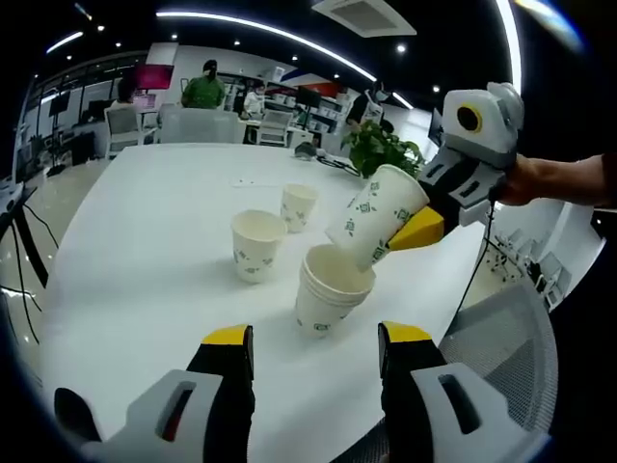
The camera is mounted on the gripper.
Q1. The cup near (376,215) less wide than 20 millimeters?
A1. no

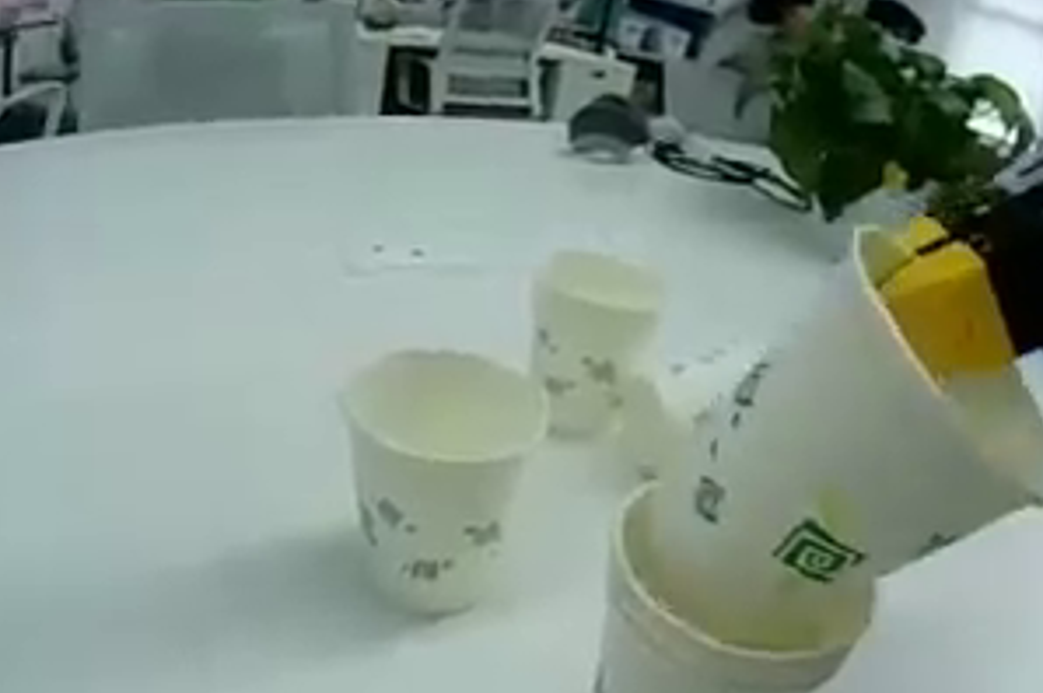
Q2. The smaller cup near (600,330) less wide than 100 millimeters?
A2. yes

